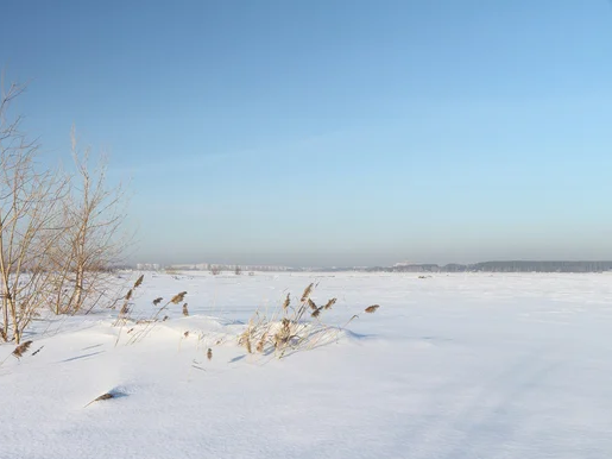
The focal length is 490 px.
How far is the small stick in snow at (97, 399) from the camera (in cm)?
241.4
